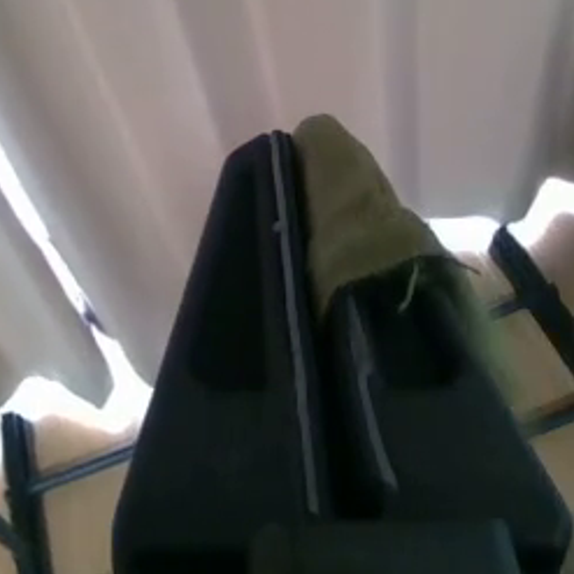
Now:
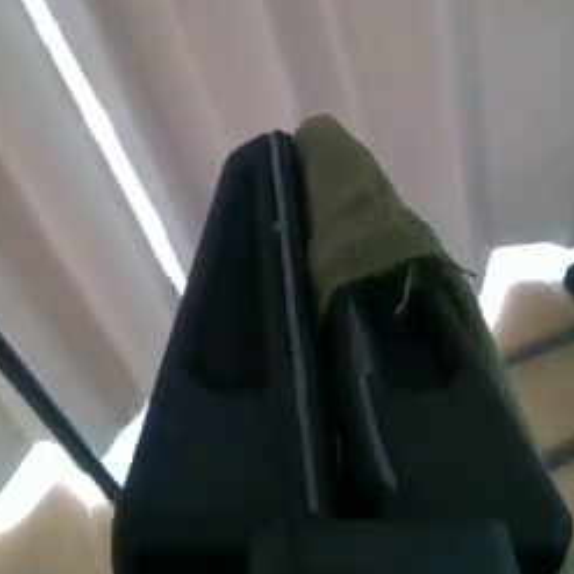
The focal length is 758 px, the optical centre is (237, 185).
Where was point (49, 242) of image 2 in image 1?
out of view
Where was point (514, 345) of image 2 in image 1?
hidden
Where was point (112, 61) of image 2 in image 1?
out of view
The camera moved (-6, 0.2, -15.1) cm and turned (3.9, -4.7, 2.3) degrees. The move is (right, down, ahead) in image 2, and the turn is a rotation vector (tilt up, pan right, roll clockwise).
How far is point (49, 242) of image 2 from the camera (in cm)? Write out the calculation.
Same point in image 1: out of view, so can't triangulate
Depth ≈ 89.4 cm
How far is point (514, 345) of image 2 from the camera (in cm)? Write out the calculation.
Same point in image 1: hidden, so can't triangulate
Depth ≈ 114.9 cm
